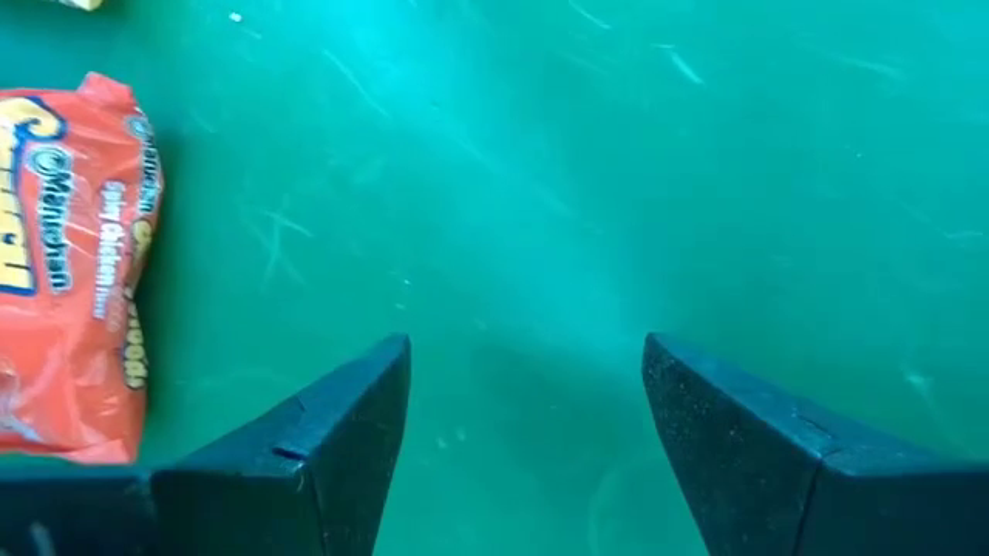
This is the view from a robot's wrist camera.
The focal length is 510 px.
If the hand keeps moving straight where it points, how far until the fingertips are level with the red packet @ (x=70, y=355)? 4 centimeters.
Is the gripper to the left of the red packet @ (x=70, y=355) in the image? No.
